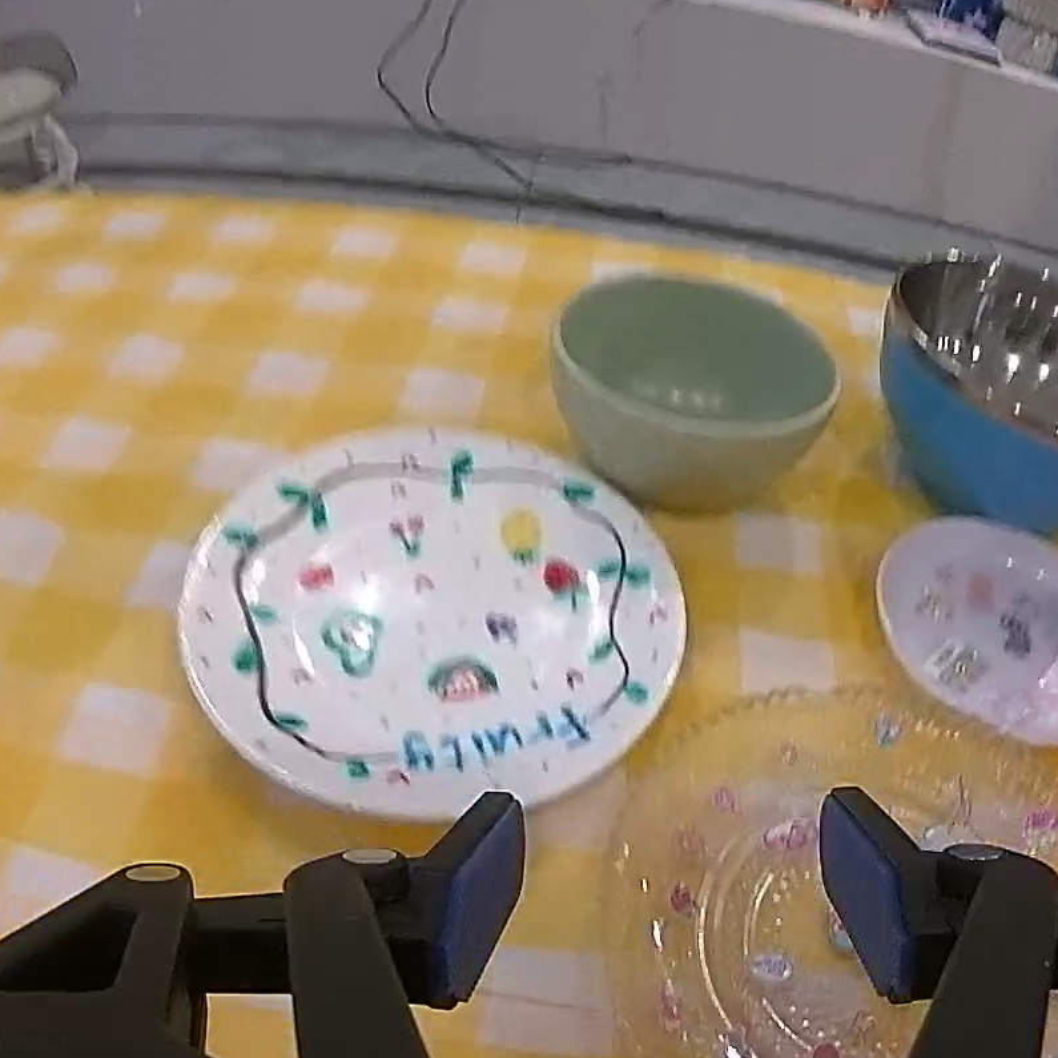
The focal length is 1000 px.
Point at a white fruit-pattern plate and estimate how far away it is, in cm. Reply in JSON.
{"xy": [434, 620], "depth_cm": 28.1}
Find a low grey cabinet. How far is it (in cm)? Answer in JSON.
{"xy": [534, 48], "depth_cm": 139.7}
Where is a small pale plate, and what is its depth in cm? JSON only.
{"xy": [1006, 627], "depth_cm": 32.7}
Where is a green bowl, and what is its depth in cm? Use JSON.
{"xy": [694, 387], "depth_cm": 35.9}
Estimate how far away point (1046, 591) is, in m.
0.34
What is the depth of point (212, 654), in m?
0.25
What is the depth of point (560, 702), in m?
0.27
